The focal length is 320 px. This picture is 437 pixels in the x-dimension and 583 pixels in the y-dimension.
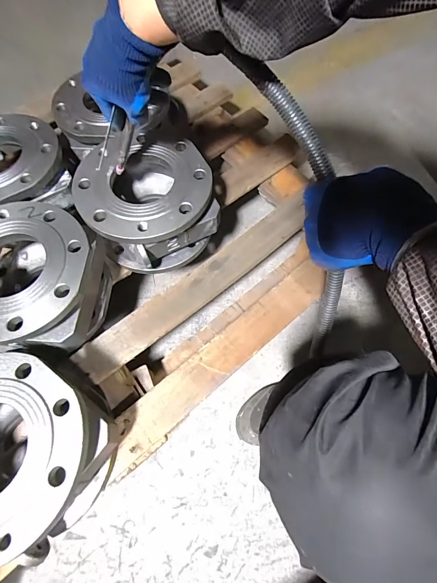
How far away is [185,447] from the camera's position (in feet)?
1.861

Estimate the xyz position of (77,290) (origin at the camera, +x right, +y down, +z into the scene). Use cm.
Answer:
(-18.9, -0.1, 42.9)

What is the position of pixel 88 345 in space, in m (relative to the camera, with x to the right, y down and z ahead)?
(-0.208, 0.086, 0.514)

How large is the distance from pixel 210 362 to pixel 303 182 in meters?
0.445

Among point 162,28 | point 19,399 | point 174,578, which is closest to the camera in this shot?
point 162,28

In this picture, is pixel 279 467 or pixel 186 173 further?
pixel 186 173

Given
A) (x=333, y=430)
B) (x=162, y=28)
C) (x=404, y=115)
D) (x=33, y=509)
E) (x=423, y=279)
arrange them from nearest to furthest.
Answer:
1. (x=333, y=430)
2. (x=423, y=279)
3. (x=162, y=28)
4. (x=33, y=509)
5. (x=404, y=115)

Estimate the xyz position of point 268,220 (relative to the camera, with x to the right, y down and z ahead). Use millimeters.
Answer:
(96, -138, 621)

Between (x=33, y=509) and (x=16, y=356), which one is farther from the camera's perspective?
(x=16, y=356)

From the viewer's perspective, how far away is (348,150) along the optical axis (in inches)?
34.01

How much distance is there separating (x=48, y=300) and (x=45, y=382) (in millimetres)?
107

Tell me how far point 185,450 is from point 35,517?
27.9cm

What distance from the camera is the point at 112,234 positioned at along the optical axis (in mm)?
460

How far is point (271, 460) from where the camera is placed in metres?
0.216

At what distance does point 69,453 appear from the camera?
34.5 centimetres

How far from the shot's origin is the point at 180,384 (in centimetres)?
48.6

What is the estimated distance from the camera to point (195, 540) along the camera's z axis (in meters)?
0.511

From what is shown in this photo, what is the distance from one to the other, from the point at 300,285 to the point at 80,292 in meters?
0.352

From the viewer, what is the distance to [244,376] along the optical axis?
622 millimetres

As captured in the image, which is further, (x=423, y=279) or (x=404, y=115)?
(x=404, y=115)

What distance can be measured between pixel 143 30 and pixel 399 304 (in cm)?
31.4

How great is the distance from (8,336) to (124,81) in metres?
0.327

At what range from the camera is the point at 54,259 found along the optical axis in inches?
17.48
